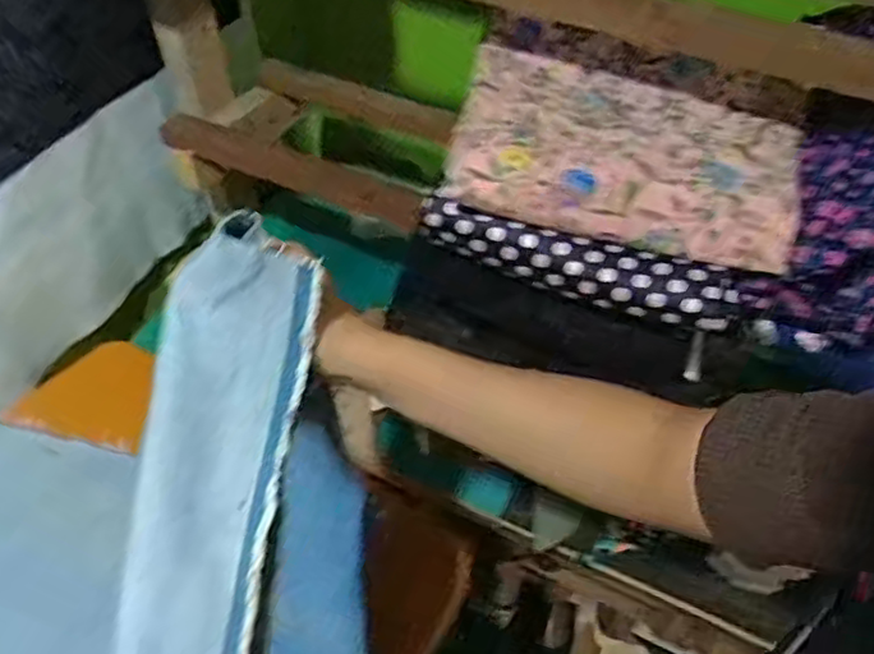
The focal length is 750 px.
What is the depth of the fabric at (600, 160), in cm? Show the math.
Edges: (457, 120), (800, 207)
True size ≈ 26.6 cm
Size in the image = √((800 - 457)² + (207 - 120)²) = 354 px
Distance from the camera = focal length · true size / size in the image = 750 · 26.6 / 354 = 56.4 cm
